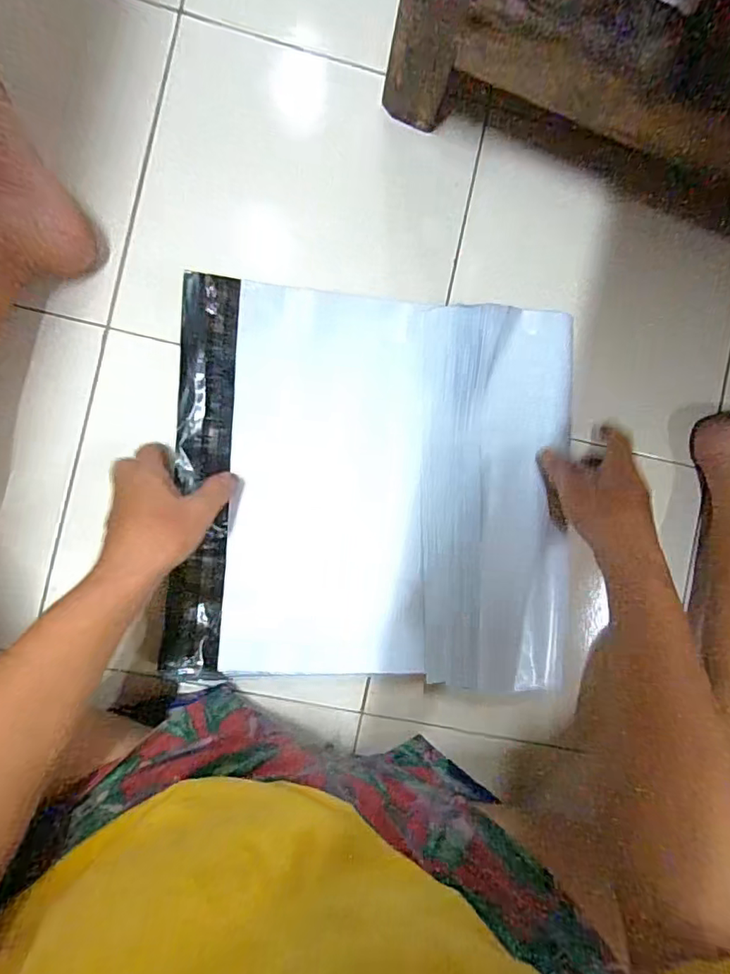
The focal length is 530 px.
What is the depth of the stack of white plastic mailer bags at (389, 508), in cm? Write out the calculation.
Edges: (363, 297), (366, 676)
Actual size ≈ 34.3 cm
Apparent size = √((366 − 363)² + (676 − 297)²) = 379 px
Distance = focal length × actual size / apparent size = 530 × 34.3 / 379 = 48.0 cm
